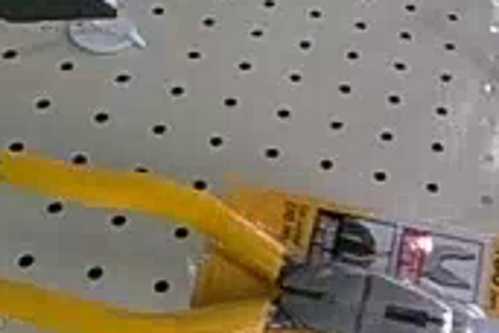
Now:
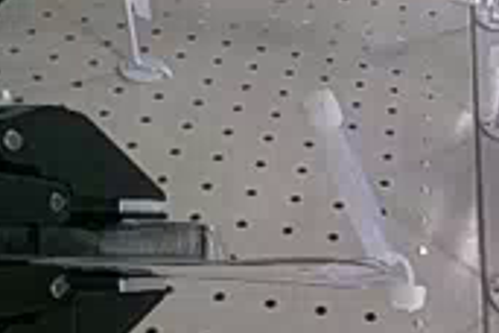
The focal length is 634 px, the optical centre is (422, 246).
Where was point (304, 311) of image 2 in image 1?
[370, 136]
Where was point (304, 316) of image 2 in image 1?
[370, 142]
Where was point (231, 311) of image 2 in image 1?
[296, 129]
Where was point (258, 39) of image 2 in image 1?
out of view
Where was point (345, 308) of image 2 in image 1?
[411, 137]
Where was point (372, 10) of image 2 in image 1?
out of view
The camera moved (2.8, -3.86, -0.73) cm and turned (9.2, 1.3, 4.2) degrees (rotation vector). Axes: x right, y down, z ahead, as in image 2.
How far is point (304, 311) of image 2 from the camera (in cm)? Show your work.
In image 1: (370, 136)
Lens distortion: small
Corrected for the turn = (370, 136) rotated by (-9.2, -1.3, -4.2) degrees = (352, 243)
Disparity in y = 243 - 311 = -68 px
Pixels from centre = 243 - 246 = -3 px
Depth = (focal length * move down - pixels from centre * move ahead) / disparity = (634 * (-3.86) - (-3) * (-0.73)) / (-68) = (-2447.24 - 2.19) / (-68) = -2449.43 / (-68) = 36.0 cm
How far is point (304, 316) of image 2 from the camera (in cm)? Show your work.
In image 1: (370, 142)
Lens distortion: small
Corrected for the turn = (370, 142) rotated by (-9.2, -1.3, -4.2) degrees = (353, 249)
Disparity in y = 249 - 316 = -67 px
Pixels from centre = 249 - 246 = 3 px
Depth = (focal length * move down - pixels from centre * move ahead) / disparity = (634 * (-3.86) - 3 * (-0.73)) / (-67) = (-2447.24 - (-2.19)) / (-67) = -2445.05 / (-67) = 36.5 cm
